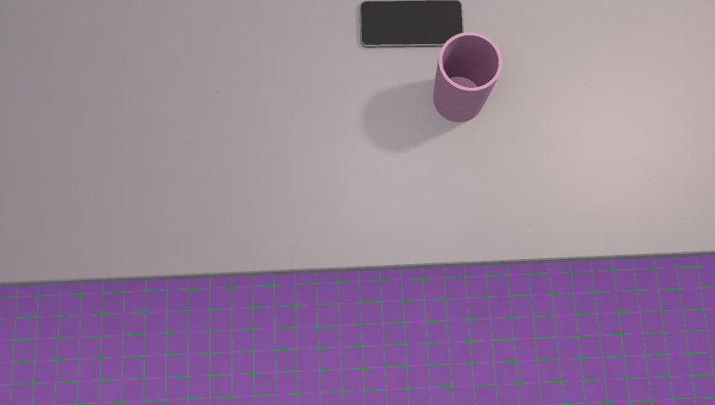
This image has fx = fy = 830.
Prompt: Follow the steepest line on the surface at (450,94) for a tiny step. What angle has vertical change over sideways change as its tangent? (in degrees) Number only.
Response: 89

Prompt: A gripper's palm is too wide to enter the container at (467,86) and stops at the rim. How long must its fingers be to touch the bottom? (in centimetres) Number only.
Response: 12.2

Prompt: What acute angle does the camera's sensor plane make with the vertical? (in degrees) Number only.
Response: 75

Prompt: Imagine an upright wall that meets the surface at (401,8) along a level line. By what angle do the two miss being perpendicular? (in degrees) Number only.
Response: 0

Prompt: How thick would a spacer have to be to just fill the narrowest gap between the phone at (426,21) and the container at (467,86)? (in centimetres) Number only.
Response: 4.2

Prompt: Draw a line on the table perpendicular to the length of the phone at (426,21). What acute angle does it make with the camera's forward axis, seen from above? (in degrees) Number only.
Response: 1

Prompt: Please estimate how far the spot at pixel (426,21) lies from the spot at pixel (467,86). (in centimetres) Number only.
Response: 11.2

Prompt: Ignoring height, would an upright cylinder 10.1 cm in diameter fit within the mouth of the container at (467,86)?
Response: No

